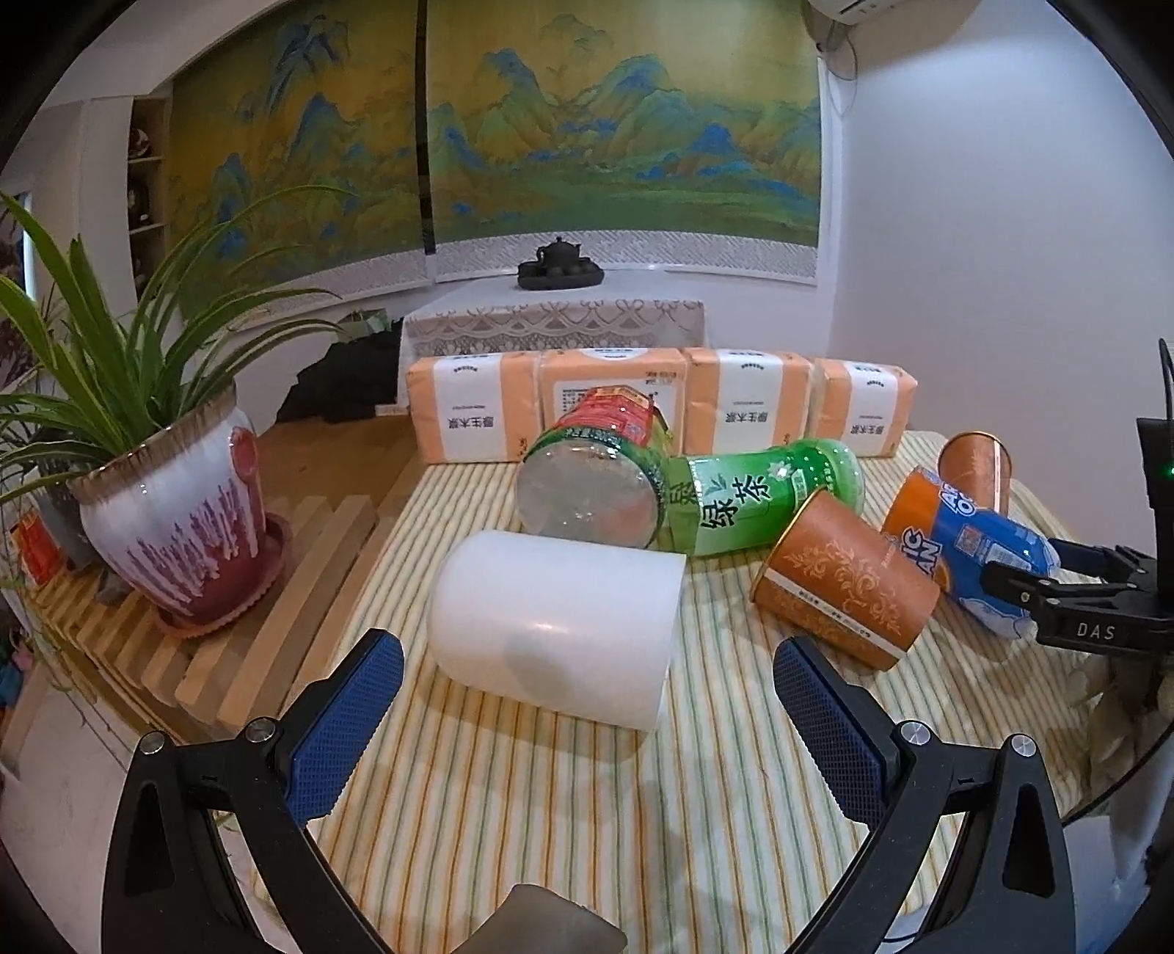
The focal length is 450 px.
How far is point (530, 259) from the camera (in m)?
1.48
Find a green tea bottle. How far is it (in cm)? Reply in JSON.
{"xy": [731, 501], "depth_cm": 23.7}
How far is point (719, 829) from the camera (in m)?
0.14
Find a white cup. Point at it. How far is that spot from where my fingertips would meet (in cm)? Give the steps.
Where the fingertips would meet: pixel (589, 617), depth ≈ 13.1 cm
White cup: pixel (569, 627), depth ≈ 15.1 cm
Forward = object depth - fingertip depth = 15.1 - 13.1 = 2.0 cm
Right of the fingertips ≈ -0.7 cm
Down from the fingertips ≈ 0.9 cm
Straight-line distance = √(forward² + right² + down²) = √(2.0² + (-0.7)² + 0.9²) = 2.3 cm
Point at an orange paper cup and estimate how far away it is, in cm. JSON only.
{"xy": [833, 577], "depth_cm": 18.3}
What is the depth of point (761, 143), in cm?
117.3
